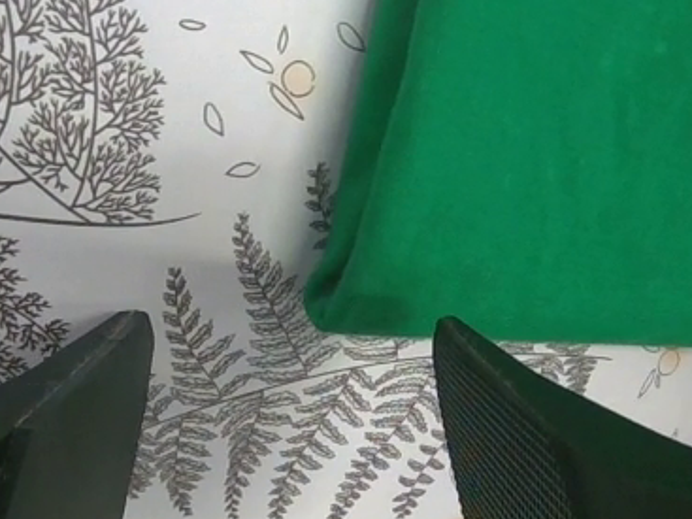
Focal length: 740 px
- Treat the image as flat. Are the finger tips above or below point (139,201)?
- Below.
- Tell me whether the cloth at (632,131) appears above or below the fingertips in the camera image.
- Above.
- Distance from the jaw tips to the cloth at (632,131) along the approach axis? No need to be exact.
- 5 centimetres.
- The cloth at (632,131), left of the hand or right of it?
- Right.
